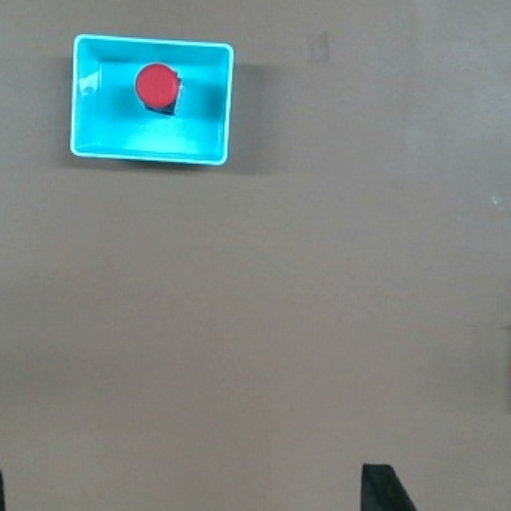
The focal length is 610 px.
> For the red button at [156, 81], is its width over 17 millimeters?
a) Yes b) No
a
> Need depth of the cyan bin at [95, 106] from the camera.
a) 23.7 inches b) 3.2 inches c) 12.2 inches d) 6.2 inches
a
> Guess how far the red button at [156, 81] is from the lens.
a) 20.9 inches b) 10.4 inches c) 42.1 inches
a
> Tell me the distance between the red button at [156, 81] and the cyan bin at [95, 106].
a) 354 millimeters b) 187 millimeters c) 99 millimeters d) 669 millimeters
c
